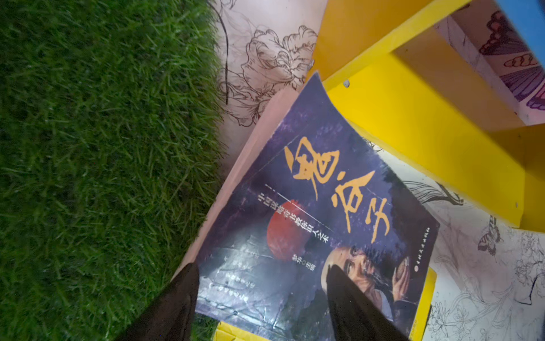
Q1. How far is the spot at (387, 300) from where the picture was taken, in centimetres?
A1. ~16.6 centimetres

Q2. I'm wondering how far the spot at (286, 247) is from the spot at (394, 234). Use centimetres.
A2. ~11.0 centimetres

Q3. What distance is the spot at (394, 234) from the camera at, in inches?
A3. ~6.7 inches

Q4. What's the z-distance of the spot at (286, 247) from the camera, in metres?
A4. ~0.129 metres

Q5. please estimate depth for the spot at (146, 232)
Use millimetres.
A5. ~119 millimetres

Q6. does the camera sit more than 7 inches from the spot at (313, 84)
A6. no

